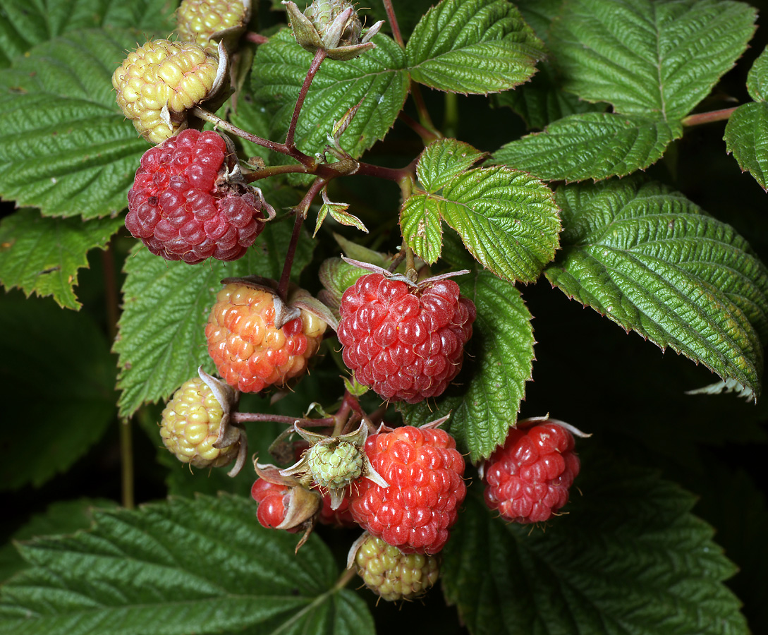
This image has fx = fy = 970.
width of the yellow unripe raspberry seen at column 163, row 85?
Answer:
14 millimeters
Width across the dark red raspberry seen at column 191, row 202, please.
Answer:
18 millimeters
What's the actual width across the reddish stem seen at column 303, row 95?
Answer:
1 millimeter
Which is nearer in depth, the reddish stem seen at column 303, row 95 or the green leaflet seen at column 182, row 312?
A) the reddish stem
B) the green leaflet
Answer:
A
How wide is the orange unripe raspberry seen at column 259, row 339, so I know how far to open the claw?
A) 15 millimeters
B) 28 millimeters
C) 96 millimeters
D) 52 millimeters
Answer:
A
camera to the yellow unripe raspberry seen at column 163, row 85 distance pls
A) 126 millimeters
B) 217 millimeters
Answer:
A
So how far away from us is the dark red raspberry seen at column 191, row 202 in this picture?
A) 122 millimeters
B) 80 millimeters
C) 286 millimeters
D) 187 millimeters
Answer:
A
